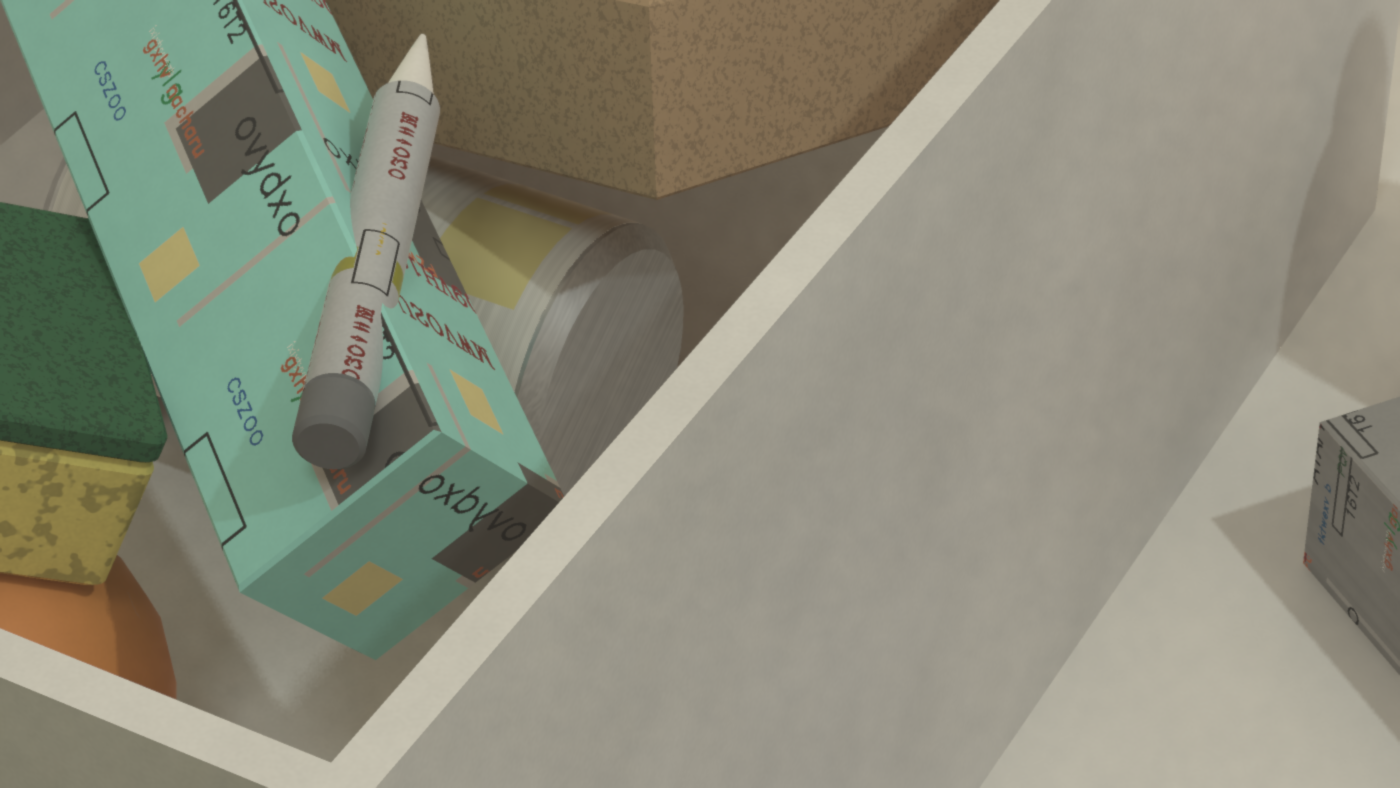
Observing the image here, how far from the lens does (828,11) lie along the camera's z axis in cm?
69.1

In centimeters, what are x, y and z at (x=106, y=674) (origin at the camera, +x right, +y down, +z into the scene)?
(-7.8, 3.7, 47.4)

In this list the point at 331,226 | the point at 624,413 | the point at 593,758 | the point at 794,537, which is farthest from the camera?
the point at 624,413

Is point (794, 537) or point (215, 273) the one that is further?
point (215, 273)

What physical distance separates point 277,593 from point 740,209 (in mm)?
249

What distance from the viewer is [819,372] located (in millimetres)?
550

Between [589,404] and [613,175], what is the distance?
6.2cm

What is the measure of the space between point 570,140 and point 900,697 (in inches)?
5.00

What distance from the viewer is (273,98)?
636 millimetres

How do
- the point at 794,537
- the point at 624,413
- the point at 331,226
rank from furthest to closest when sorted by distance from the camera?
the point at 624,413 > the point at 331,226 > the point at 794,537

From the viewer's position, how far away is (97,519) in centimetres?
61.9

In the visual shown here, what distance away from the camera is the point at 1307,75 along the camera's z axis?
0.742 metres

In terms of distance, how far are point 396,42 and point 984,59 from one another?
0.169m

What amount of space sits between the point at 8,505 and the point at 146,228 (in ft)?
0.195

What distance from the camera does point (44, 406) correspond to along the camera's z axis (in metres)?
0.606

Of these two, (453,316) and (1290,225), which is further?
(1290,225)

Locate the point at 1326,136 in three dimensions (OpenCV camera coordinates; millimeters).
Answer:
(133, -55, 770)

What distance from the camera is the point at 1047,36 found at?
59.5 cm

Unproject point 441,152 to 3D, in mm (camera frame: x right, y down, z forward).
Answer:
(-60, -56, 847)

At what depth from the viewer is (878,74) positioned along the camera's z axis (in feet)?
2.315

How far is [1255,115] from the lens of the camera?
0.718 m

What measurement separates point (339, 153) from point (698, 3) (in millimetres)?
74

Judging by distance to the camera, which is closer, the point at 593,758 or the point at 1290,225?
the point at 593,758
